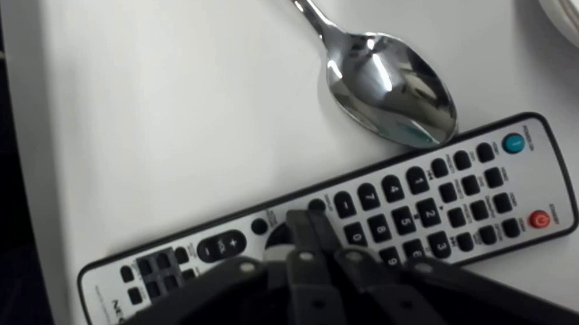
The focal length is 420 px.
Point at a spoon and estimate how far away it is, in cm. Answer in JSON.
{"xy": [391, 89], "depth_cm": 16.3}
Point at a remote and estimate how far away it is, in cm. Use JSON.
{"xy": [373, 204], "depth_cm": 17.3}
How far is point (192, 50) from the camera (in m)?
0.198
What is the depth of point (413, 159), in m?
0.170
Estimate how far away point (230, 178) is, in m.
0.200
